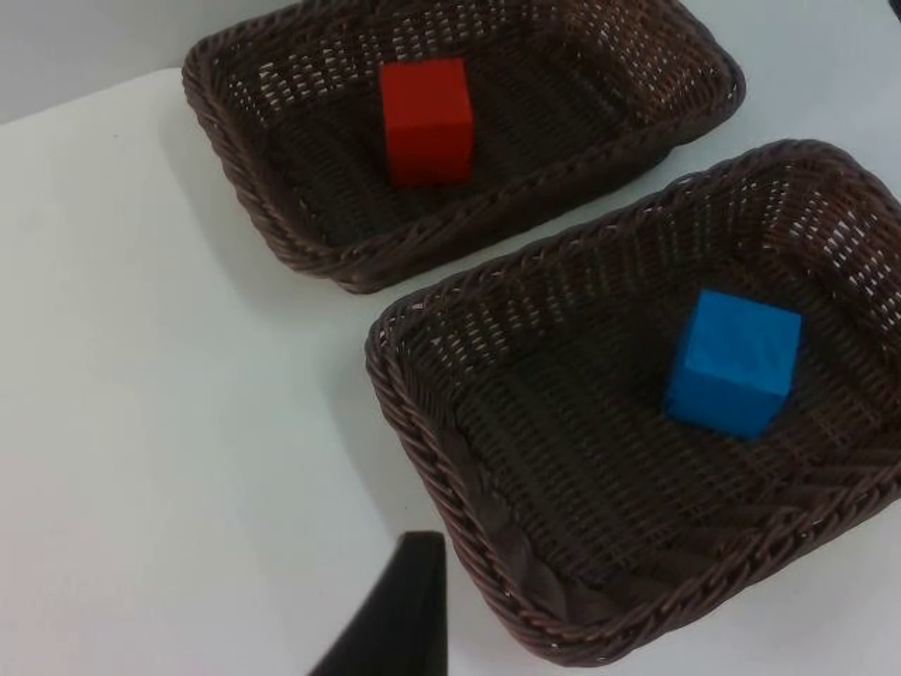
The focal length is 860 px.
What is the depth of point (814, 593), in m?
0.422
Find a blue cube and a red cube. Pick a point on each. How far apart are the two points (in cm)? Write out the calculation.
Blue cube: at (732, 364), depth ≈ 41.3 cm
Red cube: at (427, 119), depth ≈ 48.3 cm
Gap across the image ≈ 20.1 cm
Depth gap = 48.3 - 41.3 = 7.0 cm
Straight-line distance = sqrt(gap across the image^2 + depth gap^2) = sqrt(20.1^2 + 7.0^2) = 21.3 cm
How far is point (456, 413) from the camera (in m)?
0.453
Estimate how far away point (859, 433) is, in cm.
45.0
